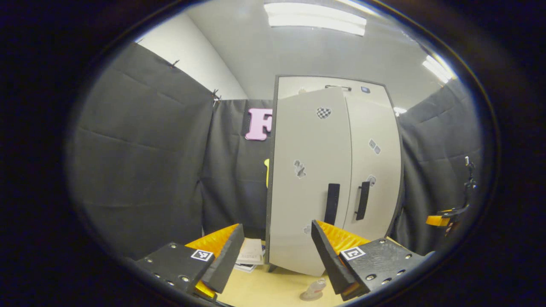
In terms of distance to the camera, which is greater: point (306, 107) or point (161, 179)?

point (161, 179)

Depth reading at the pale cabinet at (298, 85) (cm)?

~50.5 centimeters

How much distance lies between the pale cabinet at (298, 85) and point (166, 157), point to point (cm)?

~86.8 centimeters

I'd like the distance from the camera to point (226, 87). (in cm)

~172.6 centimeters

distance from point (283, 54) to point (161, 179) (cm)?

~221.6 centimeters

